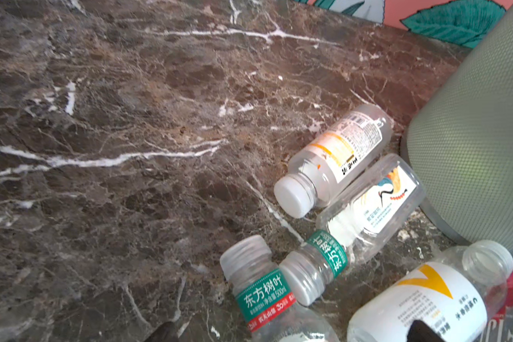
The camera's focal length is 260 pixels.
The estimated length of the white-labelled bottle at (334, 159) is 152 mm.
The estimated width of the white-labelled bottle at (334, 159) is 53 mm.
